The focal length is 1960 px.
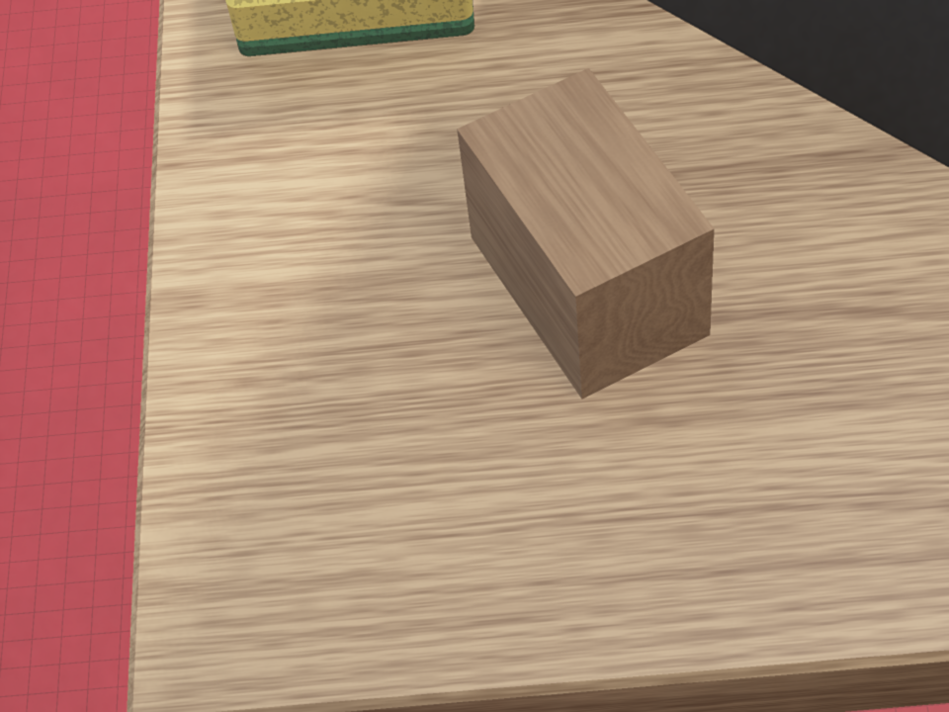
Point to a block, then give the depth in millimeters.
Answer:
[587, 231], 496 millimeters

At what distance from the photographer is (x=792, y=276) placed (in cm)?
54.1

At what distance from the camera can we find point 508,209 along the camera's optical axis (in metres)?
0.51

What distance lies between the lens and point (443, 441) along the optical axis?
1.709ft

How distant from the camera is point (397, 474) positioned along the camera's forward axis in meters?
0.52

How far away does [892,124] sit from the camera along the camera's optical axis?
1.843 ft

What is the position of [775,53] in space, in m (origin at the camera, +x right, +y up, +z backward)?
(0.088, 0.089, -0.577)

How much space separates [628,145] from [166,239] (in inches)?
5.59

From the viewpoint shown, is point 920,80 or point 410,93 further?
point 410,93

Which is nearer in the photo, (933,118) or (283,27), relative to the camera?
(933,118)

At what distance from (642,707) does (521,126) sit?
0.503ft

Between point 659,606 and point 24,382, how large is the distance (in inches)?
38.80

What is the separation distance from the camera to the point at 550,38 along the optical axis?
1.959ft

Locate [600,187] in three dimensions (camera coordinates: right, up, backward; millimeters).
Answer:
(32, 43, -503)

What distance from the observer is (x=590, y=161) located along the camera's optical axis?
50.8 cm

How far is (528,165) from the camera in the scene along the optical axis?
1.670 ft

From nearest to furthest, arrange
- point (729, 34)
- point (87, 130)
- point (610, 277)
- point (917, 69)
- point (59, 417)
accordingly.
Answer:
point (610, 277), point (917, 69), point (729, 34), point (59, 417), point (87, 130)

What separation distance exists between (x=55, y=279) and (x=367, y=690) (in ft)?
3.34
